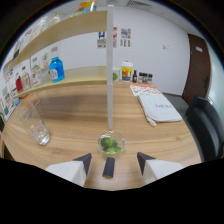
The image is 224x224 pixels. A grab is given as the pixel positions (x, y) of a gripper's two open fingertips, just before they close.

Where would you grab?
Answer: [[91, 152], [128, 157]]

